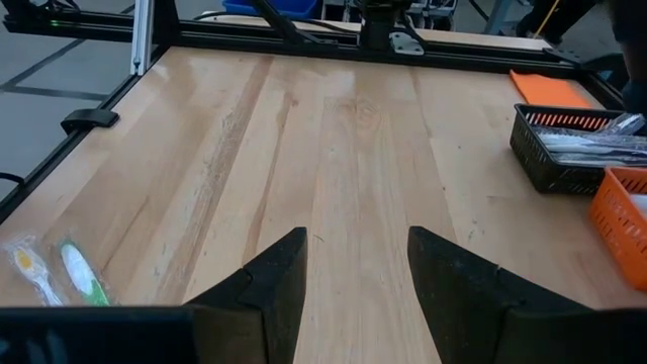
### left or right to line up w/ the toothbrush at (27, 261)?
Left, as far as I can tell.

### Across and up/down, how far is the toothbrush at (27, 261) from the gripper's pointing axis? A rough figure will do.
The gripper should go 26 cm to the left and 10 cm down.

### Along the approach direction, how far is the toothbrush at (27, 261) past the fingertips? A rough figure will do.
About 13 cm along the axis.

